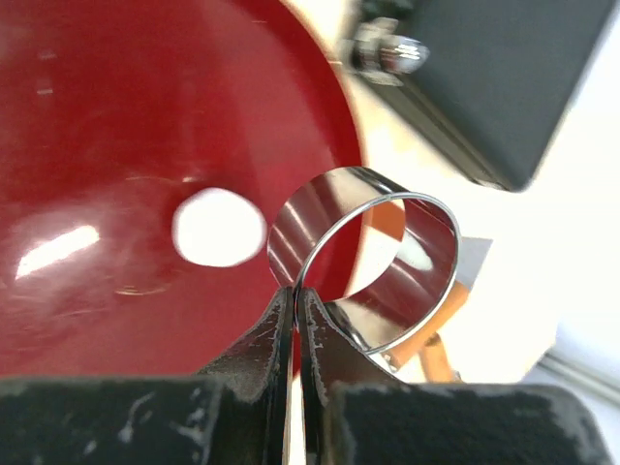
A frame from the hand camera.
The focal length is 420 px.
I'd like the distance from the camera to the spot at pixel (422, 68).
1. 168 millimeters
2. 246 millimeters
2. 246 millimeters
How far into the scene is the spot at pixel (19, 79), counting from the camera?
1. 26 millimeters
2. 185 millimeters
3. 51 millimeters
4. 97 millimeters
2. 185 millimeters
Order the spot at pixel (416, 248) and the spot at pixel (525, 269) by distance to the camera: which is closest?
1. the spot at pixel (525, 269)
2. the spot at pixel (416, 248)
2. the spot at pixel (416, 248)
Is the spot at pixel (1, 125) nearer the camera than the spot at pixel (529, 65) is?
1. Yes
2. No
1. Yes
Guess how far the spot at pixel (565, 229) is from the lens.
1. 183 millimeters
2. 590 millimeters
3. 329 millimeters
2. 590 millimeters
